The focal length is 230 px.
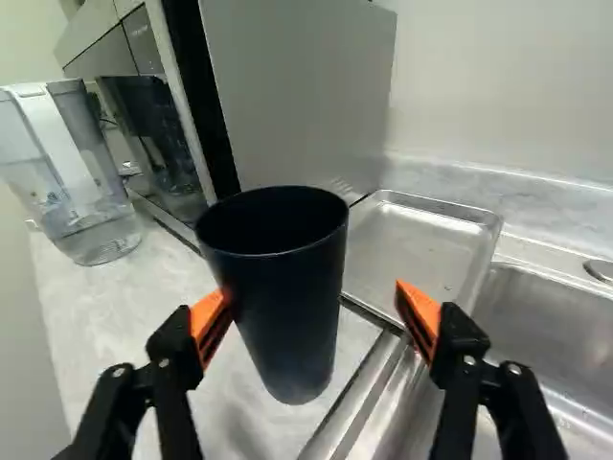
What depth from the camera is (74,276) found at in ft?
1.194

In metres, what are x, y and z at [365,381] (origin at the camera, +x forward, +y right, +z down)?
(0.213, 0.046, 0.130)

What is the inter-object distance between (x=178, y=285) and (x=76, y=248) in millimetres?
189

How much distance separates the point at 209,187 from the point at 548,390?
0.563 meters

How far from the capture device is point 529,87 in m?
0.349

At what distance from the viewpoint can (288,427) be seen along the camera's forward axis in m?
0.187

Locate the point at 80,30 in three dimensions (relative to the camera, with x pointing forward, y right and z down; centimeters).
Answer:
(26.3, -28.7, -25.8)

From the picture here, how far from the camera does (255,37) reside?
0.661 ft

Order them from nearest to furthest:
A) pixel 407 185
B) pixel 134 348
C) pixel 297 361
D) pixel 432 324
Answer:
pixel 432 324
pixel 297 361
pixel 134 348
pixel 407 185

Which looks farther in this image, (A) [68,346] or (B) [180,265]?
(B) [180,265]

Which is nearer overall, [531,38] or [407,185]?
[531,38]

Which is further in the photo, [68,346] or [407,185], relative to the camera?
[407,185]

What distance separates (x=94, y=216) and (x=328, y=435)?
0.428 metres

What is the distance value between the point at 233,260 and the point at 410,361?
0.692ft

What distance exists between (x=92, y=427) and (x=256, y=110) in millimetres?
247

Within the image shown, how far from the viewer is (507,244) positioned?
14.73 inches

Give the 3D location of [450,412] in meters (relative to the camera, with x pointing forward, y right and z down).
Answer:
(0.090, 0.053, 0.068)

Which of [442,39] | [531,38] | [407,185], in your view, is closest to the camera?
[531,38]

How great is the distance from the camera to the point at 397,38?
430mm

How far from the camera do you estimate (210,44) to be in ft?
0.579

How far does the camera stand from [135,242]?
41.5 centimetres

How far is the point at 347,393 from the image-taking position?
206 mm

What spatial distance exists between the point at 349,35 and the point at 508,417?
0.395 m
